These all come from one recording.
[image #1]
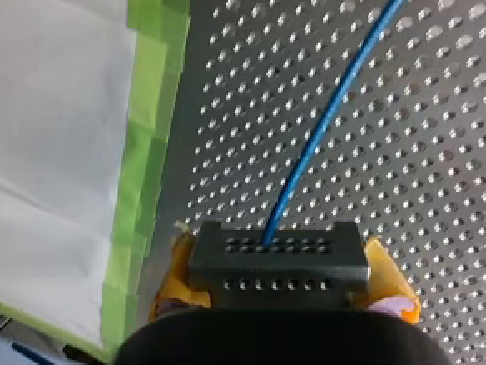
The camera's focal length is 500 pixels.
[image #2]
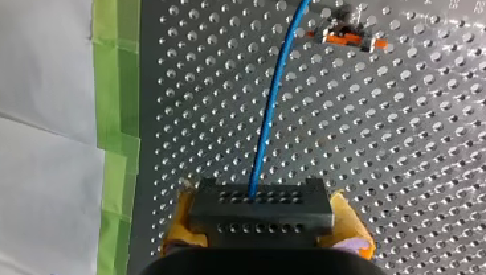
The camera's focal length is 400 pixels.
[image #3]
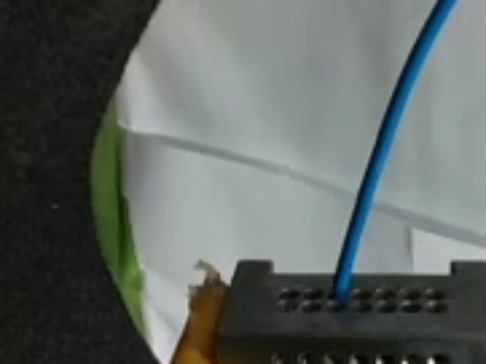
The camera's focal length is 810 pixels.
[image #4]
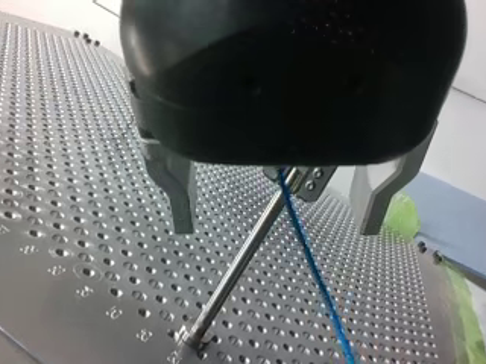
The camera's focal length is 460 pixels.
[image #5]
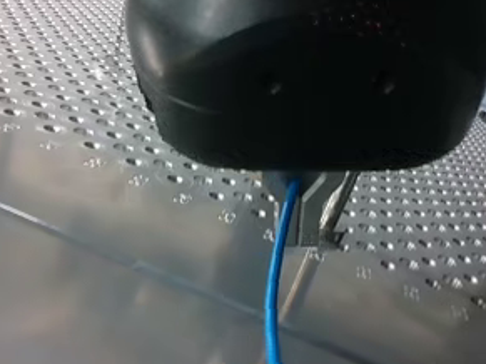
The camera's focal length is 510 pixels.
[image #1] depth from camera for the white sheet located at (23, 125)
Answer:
0.516 m
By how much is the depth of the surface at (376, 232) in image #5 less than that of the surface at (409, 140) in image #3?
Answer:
0.164 m
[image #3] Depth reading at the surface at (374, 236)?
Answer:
0.436 m
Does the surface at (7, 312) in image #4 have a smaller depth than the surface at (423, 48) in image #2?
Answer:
yes
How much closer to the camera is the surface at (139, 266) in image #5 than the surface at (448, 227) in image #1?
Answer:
0.230 m
